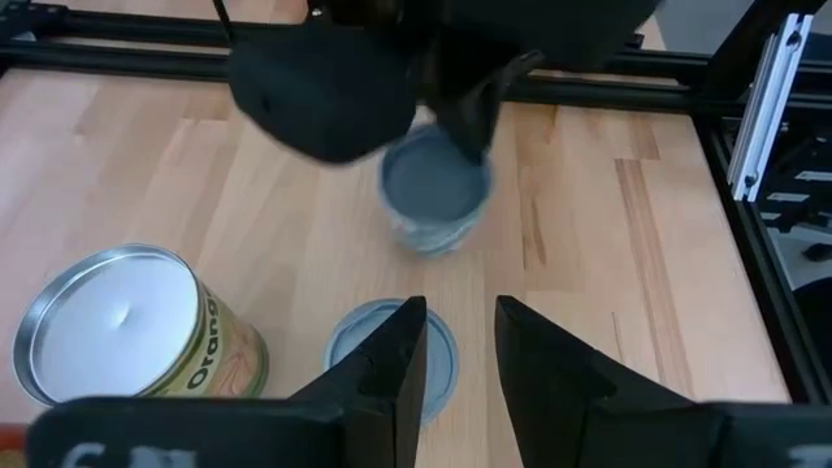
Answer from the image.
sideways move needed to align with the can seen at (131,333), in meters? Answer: For the can seen at (131,333): 0.128m to the left.
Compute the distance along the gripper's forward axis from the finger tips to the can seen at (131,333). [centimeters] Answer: About 5.0cm along the axis.
